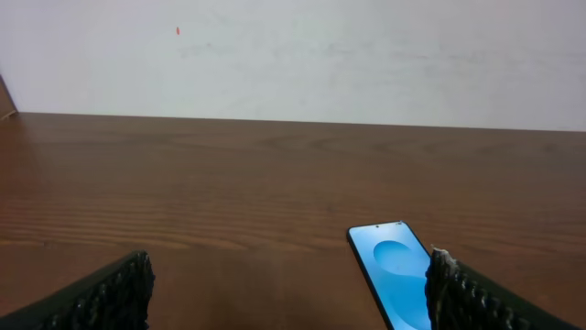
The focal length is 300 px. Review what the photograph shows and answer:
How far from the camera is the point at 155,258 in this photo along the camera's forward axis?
1.008ft

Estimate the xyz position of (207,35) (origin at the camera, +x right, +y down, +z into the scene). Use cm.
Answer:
(-16.1, -23.9, 54.4)

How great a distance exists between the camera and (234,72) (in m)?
0.577

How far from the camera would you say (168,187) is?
41.4 cm

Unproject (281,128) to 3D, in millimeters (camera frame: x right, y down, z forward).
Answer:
(-27, -73, 593)

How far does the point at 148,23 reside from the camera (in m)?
0.535

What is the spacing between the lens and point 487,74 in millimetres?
582

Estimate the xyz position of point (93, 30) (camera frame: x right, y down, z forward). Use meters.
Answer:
(-0.371, -0.248, 0.542)

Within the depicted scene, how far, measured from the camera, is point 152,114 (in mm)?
620

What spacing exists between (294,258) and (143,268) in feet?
0.779

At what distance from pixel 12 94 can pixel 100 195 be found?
424mm

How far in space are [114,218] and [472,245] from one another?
0.423m

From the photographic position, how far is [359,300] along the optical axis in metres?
0.276

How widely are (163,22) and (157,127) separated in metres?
0.193

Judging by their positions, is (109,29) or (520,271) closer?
(520,271)

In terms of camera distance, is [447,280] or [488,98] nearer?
[447,280]

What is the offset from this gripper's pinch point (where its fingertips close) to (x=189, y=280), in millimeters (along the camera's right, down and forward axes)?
(-101, 77, 192)

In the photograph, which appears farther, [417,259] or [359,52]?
[359,52]

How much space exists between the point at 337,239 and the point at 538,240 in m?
0.242

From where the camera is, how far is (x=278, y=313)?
0.261 m

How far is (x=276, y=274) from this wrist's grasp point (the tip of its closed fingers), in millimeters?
216

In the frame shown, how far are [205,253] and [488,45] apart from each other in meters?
0.607

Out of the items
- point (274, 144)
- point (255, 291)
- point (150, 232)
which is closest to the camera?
point (255, 291)

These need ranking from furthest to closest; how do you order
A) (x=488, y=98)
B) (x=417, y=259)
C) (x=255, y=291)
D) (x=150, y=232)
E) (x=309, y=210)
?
(x=488, y=98), (x=309, y=210), (x=150, y=232), (x=417, y=259), (x=255, y=291)

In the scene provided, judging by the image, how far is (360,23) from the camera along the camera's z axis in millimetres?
533

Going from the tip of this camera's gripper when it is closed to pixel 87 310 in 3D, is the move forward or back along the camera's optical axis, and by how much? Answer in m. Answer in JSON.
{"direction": "back", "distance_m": 0.028}

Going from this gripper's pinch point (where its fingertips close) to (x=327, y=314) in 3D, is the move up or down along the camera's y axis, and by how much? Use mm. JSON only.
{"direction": "down", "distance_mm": 99}
